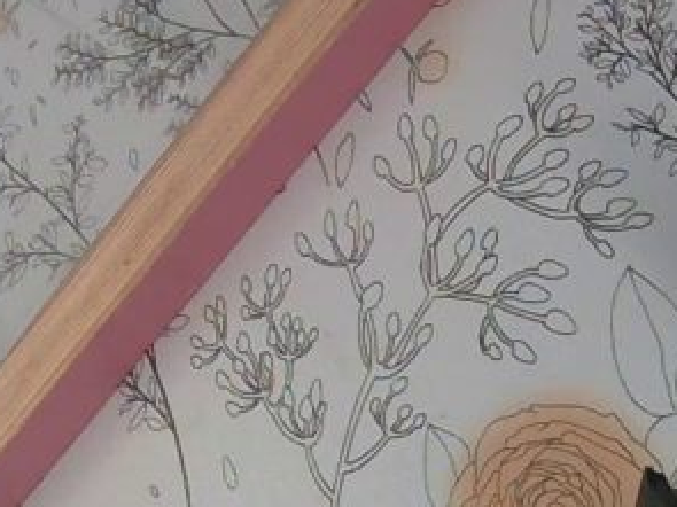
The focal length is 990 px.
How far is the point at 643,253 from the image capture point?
0.574ft

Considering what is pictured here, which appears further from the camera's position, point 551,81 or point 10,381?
point 10,381

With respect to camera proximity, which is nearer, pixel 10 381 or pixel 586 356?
pixel 586 356

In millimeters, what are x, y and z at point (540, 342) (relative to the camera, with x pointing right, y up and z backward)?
(36, -16, -180)

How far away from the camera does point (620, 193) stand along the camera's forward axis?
17.8 centimetres

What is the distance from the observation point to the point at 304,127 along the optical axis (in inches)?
8.01

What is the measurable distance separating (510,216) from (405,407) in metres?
0.04

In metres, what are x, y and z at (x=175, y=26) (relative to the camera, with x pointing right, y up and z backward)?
(-0.039, 0.054, -0.232)

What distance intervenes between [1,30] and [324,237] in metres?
0.12

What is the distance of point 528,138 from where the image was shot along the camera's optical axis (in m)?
0.19

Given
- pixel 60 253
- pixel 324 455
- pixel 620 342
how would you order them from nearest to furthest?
pixel 620 342 < pixel 324 455 < pixel 60 253

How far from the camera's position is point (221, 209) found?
0.20 metres

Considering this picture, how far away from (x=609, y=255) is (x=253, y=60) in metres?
0.08

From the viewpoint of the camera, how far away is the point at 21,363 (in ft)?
0.70

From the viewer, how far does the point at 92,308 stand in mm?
208

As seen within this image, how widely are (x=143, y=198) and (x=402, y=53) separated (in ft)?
0.20

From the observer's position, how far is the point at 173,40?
232 millimetres

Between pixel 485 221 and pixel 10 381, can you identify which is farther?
pixel 10 381

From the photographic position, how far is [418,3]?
0.651 ft

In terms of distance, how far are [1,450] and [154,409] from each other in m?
0.04

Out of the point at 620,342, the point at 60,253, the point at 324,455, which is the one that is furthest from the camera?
the point at 60,253

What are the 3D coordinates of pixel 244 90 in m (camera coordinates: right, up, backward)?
(-0.019, 0.033, -0.198)

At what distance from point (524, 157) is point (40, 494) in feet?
0.44
